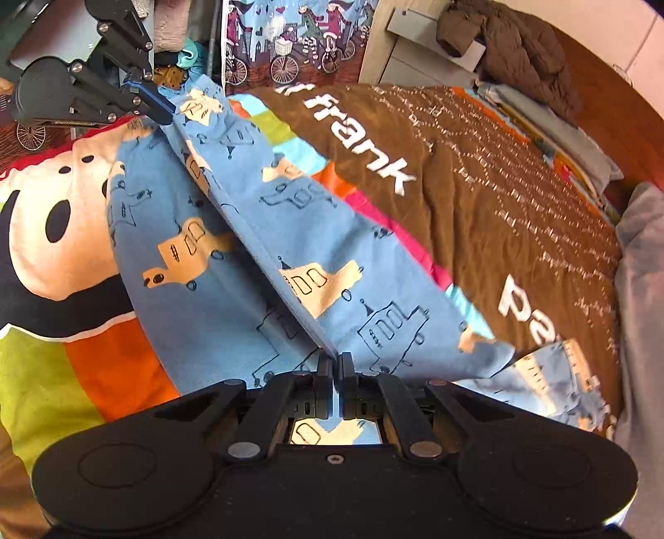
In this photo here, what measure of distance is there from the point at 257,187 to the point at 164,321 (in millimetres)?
135

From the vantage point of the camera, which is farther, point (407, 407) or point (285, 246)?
point (285, 246)

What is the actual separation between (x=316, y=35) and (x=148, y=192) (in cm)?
86.0

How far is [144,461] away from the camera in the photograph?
4.6 cm

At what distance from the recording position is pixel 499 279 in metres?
0.342

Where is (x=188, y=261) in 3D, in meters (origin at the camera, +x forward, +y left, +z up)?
(0.214, 0.110, 0.018)

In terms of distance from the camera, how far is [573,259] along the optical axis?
1.514 feet

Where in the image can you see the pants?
(569, 377)

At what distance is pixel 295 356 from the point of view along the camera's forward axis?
0.199 meters

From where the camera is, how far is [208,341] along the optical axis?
19.2cm

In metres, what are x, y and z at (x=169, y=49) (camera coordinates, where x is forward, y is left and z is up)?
(0.618, 0.493, 0.703)

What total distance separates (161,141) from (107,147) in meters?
0.068

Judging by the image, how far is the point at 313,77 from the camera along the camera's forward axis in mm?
855

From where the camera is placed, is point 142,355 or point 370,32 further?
point 370,32

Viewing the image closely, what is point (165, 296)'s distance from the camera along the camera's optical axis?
0.196 meters

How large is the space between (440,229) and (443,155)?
0.197 m

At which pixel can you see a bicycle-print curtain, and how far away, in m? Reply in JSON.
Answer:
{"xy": [299, 37], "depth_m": 0.713}

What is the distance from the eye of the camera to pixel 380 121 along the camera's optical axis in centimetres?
45.0

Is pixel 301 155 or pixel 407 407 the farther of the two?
pixel 301 155
